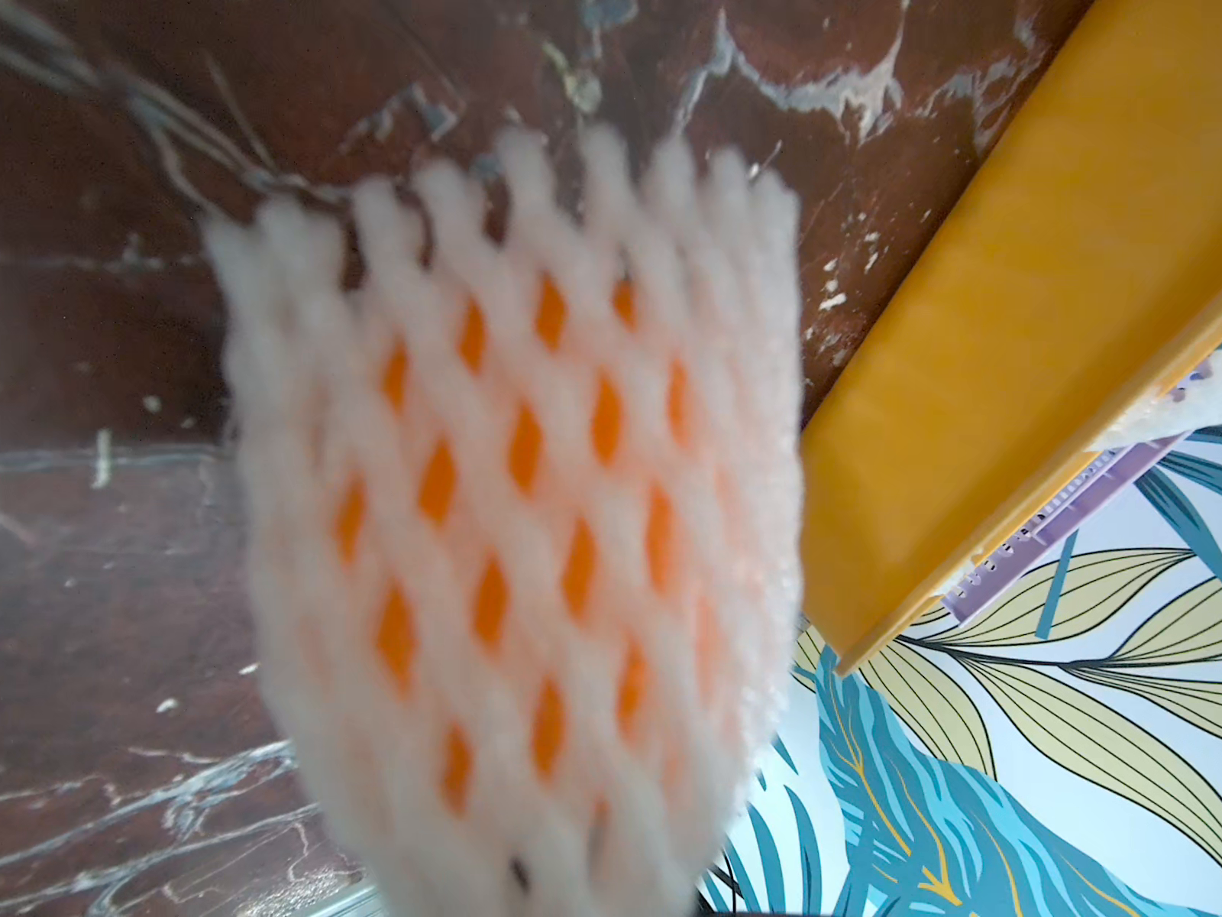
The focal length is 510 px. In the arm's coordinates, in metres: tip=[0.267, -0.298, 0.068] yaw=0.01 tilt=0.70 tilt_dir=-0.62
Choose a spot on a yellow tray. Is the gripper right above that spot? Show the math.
Yellow tray: pixel (1024, 316)
Going straight down, the gripper lands at: (447, 544)
Error right in the picture ≈ 0.149 m
Error up in the picture ≈ 0.026 m
Picture right, in the arm's axes = (cos(yaw), sin(yaw)) = (cos(0.01), sin(0.01)) = (1.000, 0.010)
Picture up, in the arm's axes = (-sin(yaw), cos(yaw)) = (-0.010, 1.000)
Move = error right × picture right + error up × picture up = 0.149 × (1.000, 0.010) + 0.026 × (-0.010, 1.000) = (0.149, 0.027) m
Target = tip + move = (0.267, -0.298) + (0.149, 0.027) = (0.416, -0.271) m
Length of the move = √(0.149² + 0.027²) = 0.151 m
Lined up (within 0.02 m)? 0.151 ≥ 0.02, so no
